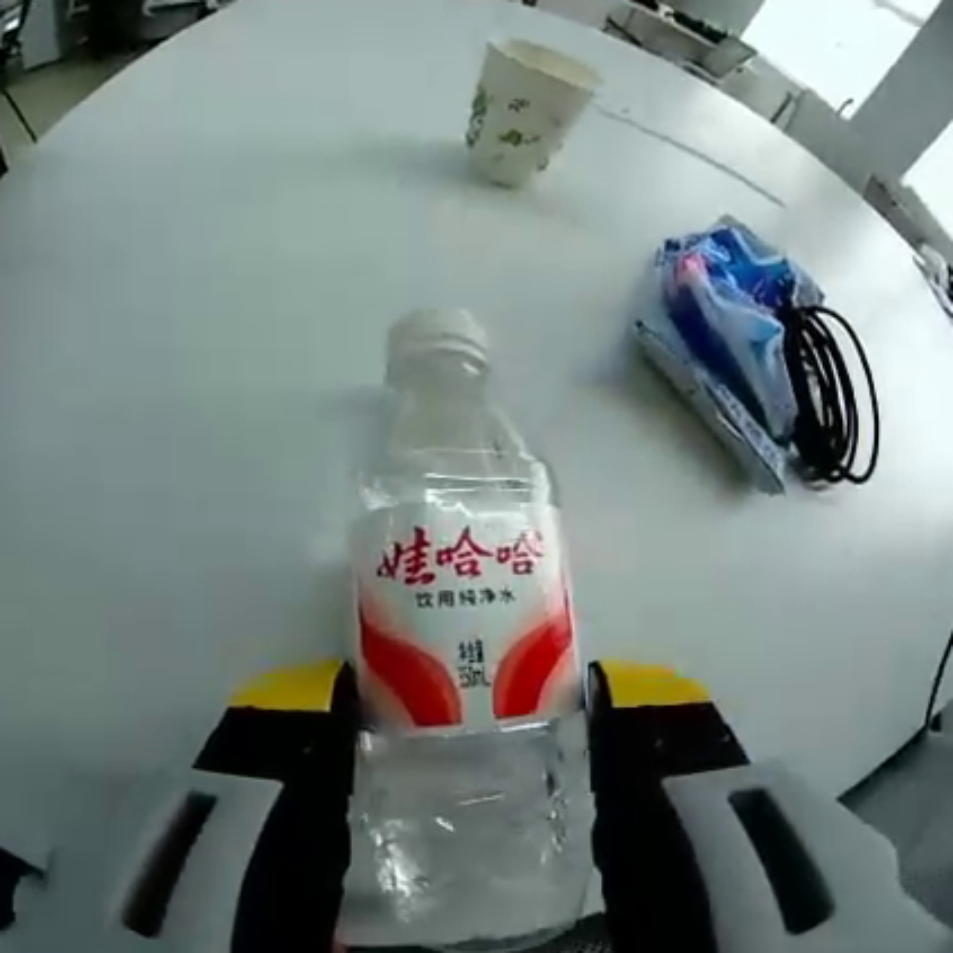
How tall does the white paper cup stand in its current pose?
8.2 centimeters.
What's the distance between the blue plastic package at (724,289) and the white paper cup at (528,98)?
14.1 centimeters.
